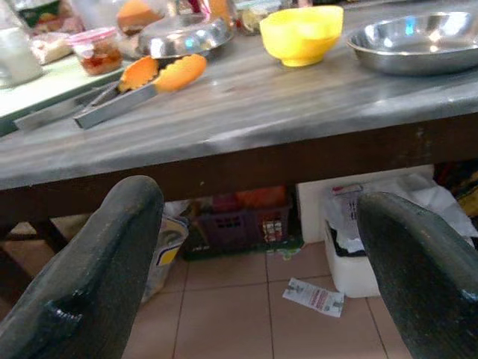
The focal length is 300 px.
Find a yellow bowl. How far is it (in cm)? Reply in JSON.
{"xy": [301, 34], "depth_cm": 34.7}
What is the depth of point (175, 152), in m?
0.284
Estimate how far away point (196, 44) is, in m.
0.473
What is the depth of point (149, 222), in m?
0.086
